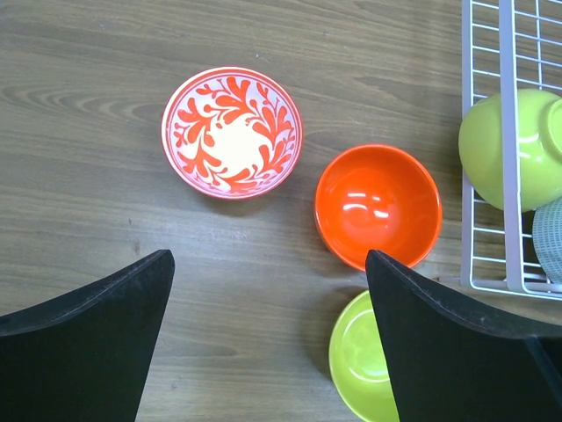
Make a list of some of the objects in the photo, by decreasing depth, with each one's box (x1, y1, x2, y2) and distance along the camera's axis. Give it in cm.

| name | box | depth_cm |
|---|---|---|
| red and white patterned bowl | [162, 67, 303, 200] | 32.4 |
| orange bowl | [314, 144, 443, 271] | 32.0 |
| green bowl | [328, 291, 400, 422] | 31.2 |
| white wire dish rack | [448, 0, 562, 300] | 27.6 |
| green bowl | [458, 89, 562, 211] | 26.6 |

